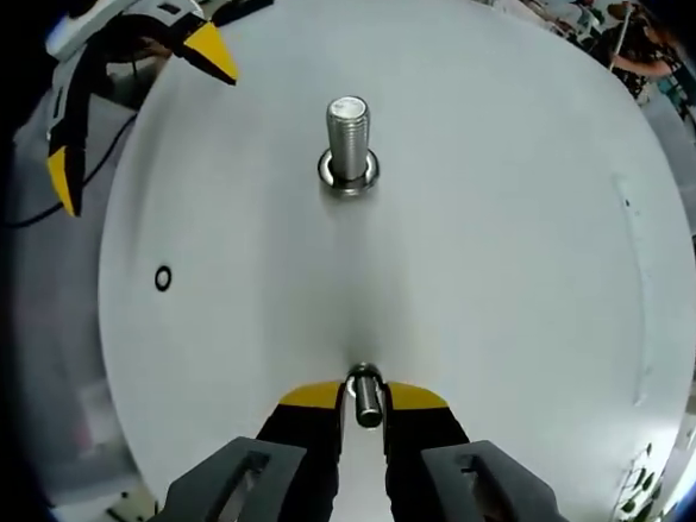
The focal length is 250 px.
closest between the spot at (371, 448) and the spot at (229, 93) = the spot at (371, 448)
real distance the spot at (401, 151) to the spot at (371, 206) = 0.048 meters
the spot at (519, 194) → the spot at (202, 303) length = 0.236 meters
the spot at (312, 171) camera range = 0.159 meters
